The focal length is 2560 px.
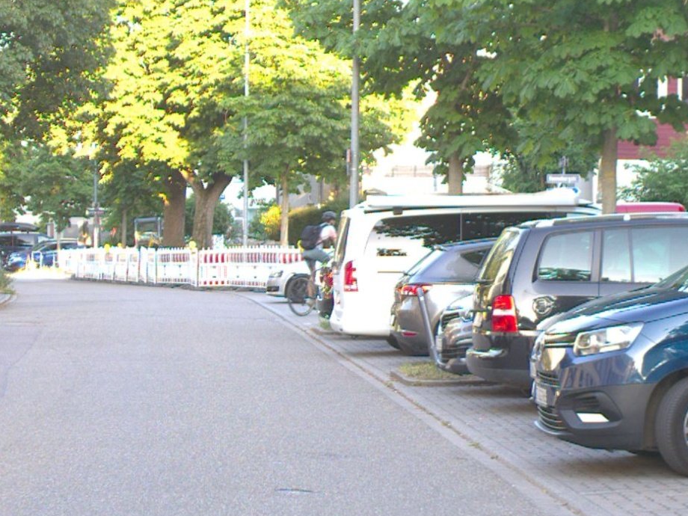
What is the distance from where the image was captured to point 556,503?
15.6 meters

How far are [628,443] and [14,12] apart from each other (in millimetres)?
33883

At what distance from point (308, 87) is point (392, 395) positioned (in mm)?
45220

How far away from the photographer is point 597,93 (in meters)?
25.6

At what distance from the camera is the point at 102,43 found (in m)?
51.1

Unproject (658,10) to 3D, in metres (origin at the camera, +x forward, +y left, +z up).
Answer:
(25.75, -3.15, 2.46)

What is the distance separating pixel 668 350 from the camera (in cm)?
1585

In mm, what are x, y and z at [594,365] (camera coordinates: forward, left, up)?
(16183, -1575, -673)

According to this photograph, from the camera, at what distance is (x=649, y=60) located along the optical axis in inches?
1022

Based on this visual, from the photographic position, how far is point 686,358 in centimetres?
1581

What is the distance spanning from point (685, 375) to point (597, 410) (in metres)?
0.62

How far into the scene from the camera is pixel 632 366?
15.9 metres

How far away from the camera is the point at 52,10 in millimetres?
49126

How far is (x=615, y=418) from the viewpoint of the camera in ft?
52.4

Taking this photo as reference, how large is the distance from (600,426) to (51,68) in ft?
132

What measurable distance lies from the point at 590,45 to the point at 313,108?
43.7 m

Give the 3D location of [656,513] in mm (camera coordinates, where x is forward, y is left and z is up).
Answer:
(14745, -1791, -1457)

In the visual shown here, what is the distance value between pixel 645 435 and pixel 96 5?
3464 centimetres
